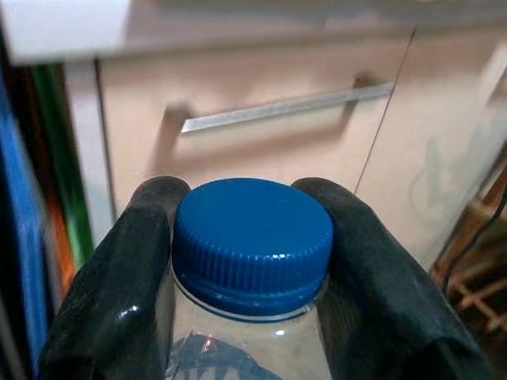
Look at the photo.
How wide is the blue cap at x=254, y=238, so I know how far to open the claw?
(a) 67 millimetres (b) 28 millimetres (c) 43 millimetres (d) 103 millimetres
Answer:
b
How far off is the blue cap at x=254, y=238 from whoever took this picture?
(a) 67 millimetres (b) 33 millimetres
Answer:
a
